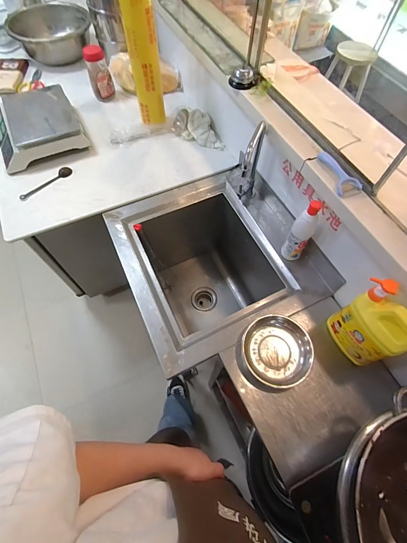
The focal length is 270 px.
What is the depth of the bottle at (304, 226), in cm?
80.2
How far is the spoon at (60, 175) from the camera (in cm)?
102.3
